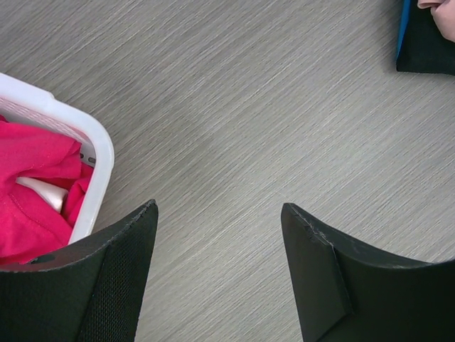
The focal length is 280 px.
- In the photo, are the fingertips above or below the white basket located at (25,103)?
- below
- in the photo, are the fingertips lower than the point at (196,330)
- no
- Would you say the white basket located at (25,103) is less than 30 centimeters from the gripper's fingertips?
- yes
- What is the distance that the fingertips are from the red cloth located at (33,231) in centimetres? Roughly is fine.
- roughly 21 centimeters
